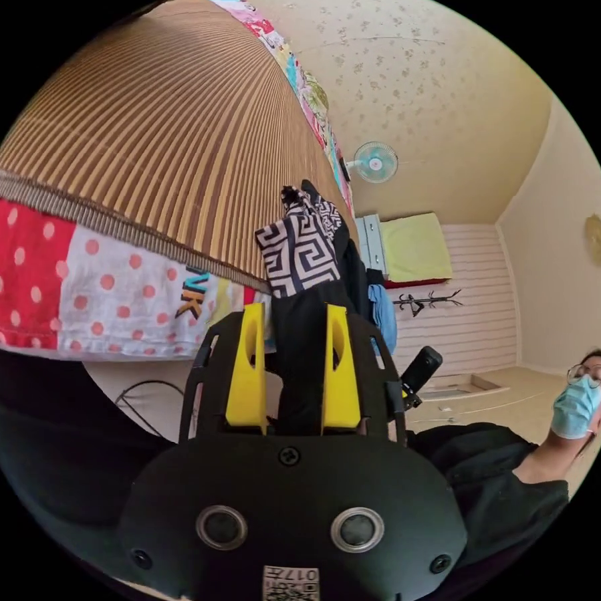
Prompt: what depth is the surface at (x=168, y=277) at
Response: 10.8 cm.

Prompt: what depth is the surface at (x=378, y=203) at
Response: 205.9 cm.

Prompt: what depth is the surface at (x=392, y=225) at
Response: 225.1 cm.

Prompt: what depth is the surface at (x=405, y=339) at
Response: 226.4 cm.

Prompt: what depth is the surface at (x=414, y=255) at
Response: 212.2 cm.

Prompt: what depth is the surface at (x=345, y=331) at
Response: 9.9 cm.

